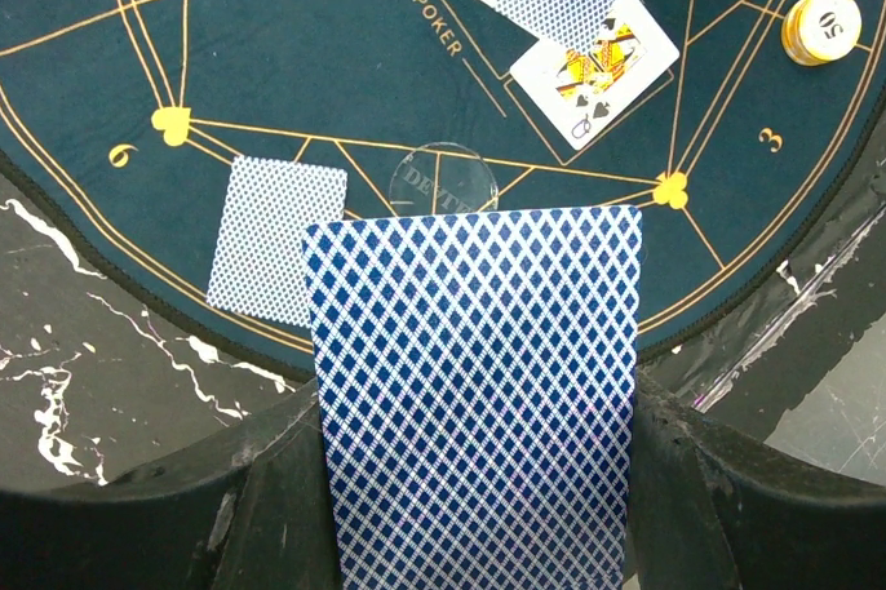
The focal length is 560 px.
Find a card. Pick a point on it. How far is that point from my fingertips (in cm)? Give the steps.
Where the fingertips would meet: at (490, 365), depth: about 14.9 cm
Card: at (583, 87), depth: about 33.3 cm
Ahead = object depth - fingertip depth = 33.3 - 14.9 = 18.4 cm
Right of the fingertips: about 5.3 cm
Down from the fingertips: about -14.4 cm
Total distance = sqrt(ahead^2 + right^2 + down^2) = sqrt(18.4^2 + 5.3^2 + (-14.4)^2) = 24.0 cm
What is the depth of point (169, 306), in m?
0.32
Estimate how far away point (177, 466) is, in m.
0.07
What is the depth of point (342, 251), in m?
0.10
